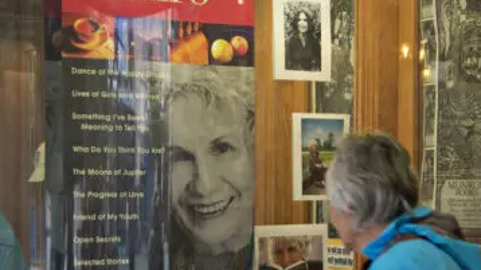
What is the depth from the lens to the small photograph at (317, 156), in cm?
313.7
